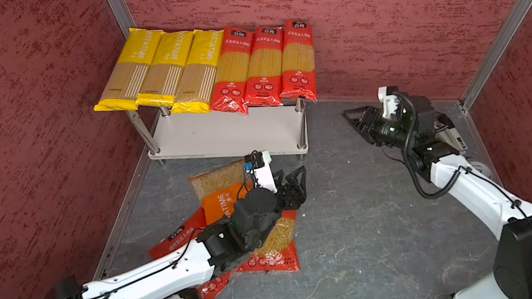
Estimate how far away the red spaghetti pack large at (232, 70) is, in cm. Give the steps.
Opposite edges: (217, 68), (248, 71)
Actual size ≈ 7.8 cm
Size in pixels = sqrt((248 - 217)^2 + (71 - 68)^2) = 31 px
Focal length ≈ 320 px
Depth = focal length * actual size / size in pixels = 320 * 7.8 / 31 = 80.5 cm
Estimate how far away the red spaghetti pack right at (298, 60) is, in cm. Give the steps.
Opposite edges: (282, 60), (314, 60)
Actual size ≈ 8.3 cm
Size in pixels = 314 - 282 = 32 px
Depth = focal length * actual size / size in pixels = 320 * 8.3 / 32 = 83.0 cm
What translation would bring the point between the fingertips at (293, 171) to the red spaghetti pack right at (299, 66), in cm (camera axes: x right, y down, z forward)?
1.6, -25.6, 3.1
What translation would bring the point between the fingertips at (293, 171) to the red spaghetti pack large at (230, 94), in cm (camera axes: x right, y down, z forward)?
-14.4, -18.0, -3.0
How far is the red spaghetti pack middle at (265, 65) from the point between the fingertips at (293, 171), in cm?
26.7
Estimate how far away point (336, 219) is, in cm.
93.5
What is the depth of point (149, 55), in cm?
82.8
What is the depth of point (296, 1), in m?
0.946
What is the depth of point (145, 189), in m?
1.001
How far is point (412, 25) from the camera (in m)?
1.012
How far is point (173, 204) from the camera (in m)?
0.961
